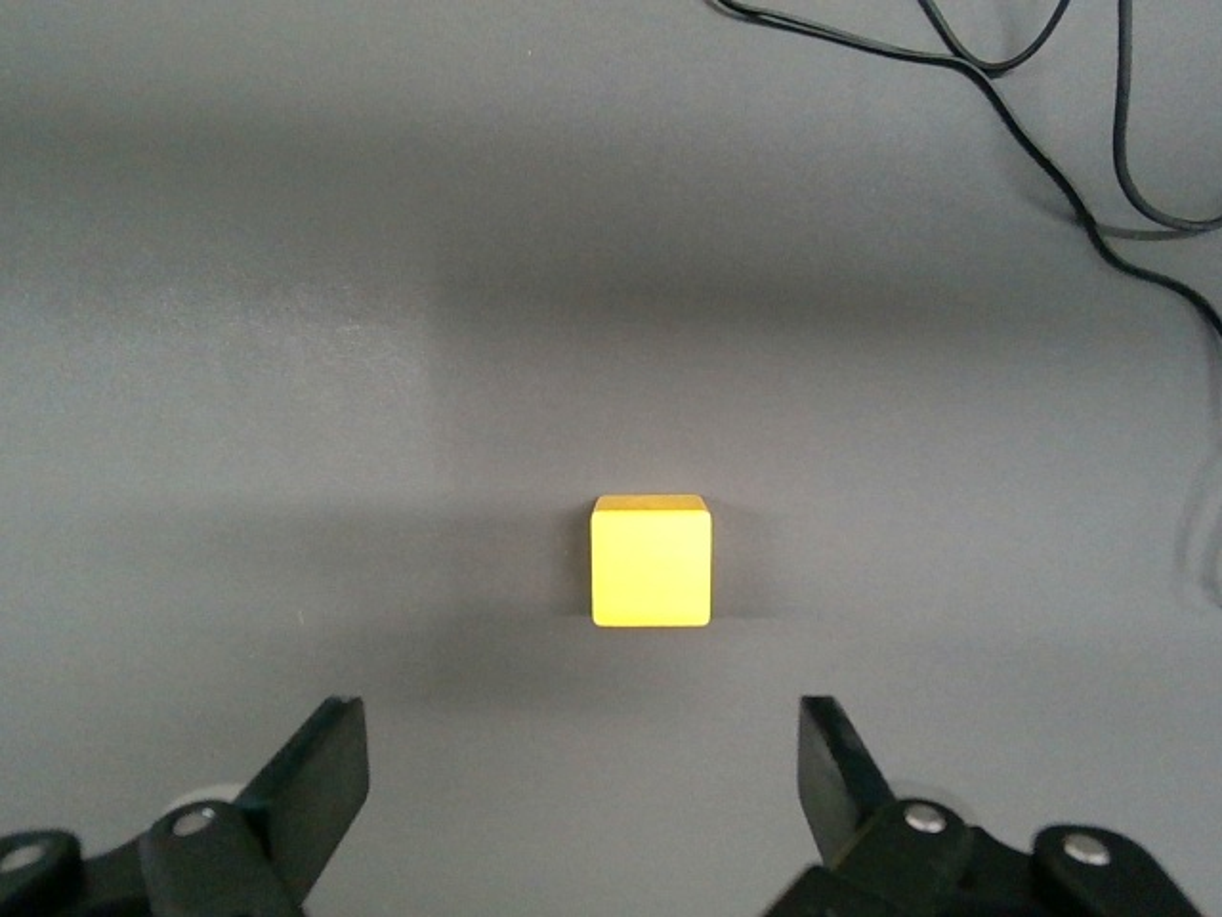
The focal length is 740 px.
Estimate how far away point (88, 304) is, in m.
0.35
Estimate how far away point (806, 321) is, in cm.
34.8
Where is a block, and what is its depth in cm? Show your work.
Location: (652, 539)
Opposite edges: (592, 560), (711, 560)
Size in pixels = 711 − 592 = 119 px
True size ≈ 4.9 cm
Depth = focal length × true size ÷ size in pixels = 740 × 4.9 ÷ 119 = 30.5 cm
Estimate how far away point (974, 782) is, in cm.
36.7
